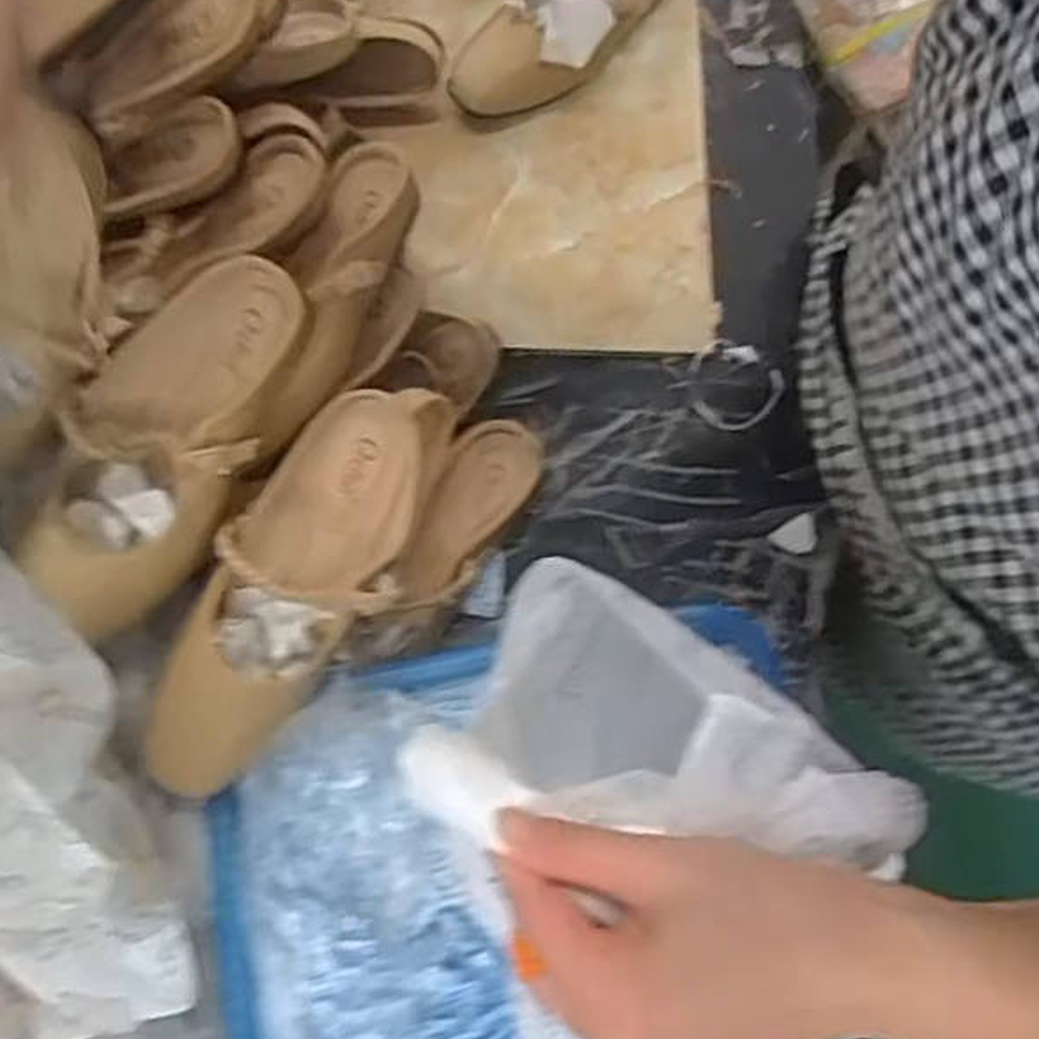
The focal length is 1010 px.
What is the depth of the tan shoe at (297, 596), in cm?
55.4
